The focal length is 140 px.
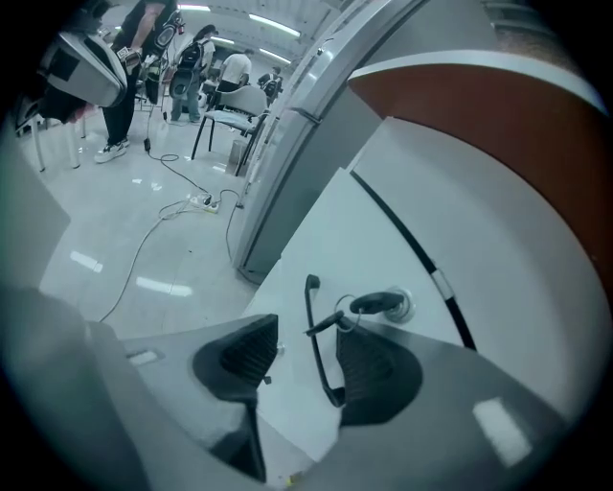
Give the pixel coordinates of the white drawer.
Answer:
(316, 239)

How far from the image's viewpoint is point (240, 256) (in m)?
0.59

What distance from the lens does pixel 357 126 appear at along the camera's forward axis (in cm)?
28.5

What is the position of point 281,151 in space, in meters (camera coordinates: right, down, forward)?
(-0.059, -0.223, 0.309)

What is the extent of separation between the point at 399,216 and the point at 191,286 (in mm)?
731

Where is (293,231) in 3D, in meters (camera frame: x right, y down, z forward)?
(-0.045, -0.052, 0.536)

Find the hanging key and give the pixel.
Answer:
[377,304]

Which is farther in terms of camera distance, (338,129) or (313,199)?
(313,199)

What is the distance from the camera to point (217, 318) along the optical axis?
19.80 inches

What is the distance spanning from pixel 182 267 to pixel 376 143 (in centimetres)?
78.8

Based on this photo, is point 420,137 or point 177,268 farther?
point 177,268

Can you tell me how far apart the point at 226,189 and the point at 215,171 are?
0.32 meters

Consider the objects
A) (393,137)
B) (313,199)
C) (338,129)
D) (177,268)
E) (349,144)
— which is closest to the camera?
(393,137)

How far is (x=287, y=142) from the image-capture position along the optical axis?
0.968ft

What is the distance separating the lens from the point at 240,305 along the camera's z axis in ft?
1.94

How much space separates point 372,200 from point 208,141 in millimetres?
2324

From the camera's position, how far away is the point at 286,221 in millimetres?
487

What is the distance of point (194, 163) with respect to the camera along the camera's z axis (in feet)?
3.43

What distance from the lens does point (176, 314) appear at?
42.2 cm
